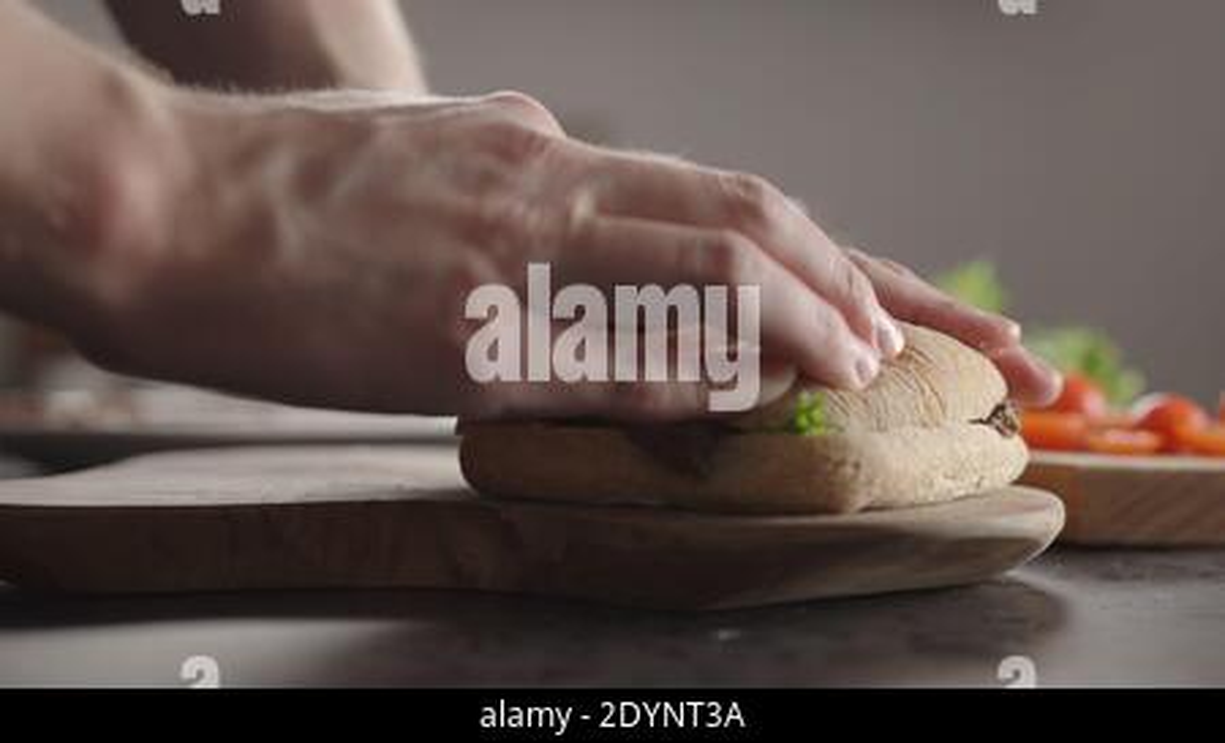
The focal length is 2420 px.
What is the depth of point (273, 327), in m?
0.51
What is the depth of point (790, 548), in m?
0.55
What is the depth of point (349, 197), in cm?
51.8
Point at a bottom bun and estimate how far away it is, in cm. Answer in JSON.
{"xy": [744, 466], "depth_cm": 56.6}
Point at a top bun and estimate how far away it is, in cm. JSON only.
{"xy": [902, 390], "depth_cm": 59.5}
